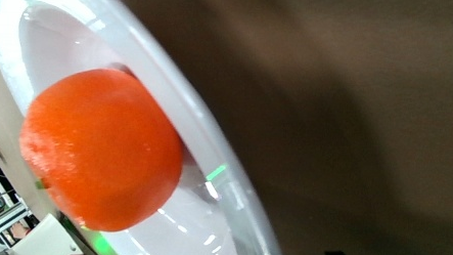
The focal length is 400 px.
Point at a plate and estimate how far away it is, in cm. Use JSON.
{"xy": [206, 253], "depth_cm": 19.6}
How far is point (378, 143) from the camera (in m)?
0.112
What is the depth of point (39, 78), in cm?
20.5
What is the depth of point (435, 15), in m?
0.084
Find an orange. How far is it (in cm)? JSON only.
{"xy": [101, 145], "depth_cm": 14.1}
